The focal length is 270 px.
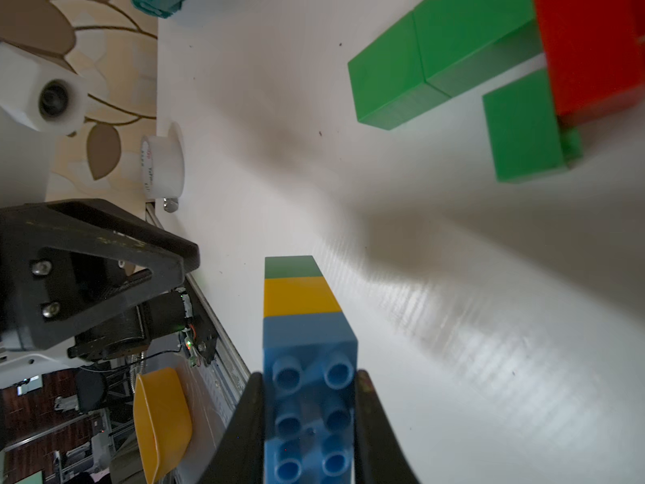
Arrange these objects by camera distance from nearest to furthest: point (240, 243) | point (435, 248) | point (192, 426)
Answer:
point (435, 248), point (240, 243), point (192, 426)

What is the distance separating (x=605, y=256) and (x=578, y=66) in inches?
2.62

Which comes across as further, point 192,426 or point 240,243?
point 192,426

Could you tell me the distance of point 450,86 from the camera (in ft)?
0.41

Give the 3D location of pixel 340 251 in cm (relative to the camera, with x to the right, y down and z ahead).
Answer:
(1.2, 0.6, 19.7)

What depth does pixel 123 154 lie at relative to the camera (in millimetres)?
576

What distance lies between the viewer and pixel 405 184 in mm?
159

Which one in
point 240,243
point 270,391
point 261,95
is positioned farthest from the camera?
point 240,243

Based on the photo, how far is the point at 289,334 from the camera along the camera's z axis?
9.1cm

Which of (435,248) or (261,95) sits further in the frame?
(261,95)

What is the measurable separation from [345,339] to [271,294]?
4.4 centimetres

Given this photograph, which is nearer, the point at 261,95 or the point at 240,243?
the point at 261,95

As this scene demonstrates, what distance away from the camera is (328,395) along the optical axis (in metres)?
0.09

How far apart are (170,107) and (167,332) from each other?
1.061ft

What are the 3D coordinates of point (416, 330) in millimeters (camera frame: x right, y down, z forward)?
(55, 49, 166)

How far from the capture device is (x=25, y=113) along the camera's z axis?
12.5 centimetres

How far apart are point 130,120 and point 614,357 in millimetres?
746

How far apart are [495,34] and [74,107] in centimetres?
20.1

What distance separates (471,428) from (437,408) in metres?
0.02

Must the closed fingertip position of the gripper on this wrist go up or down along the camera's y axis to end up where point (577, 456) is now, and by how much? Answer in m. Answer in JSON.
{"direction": "down", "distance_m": 0.035}

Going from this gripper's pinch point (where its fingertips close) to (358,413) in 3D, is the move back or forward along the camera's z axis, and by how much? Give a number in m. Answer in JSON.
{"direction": "back", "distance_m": 0.017}

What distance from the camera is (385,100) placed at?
0.13 metres

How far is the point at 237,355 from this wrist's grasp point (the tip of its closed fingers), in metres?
0.27

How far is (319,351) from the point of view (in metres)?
0.09

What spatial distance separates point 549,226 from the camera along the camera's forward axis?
0.12 metres

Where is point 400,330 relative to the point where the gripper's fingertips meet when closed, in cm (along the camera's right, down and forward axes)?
(5.4, 0.2, 7.8)

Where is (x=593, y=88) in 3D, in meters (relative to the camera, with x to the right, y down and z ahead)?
(0.079, -0.042, 0.085)
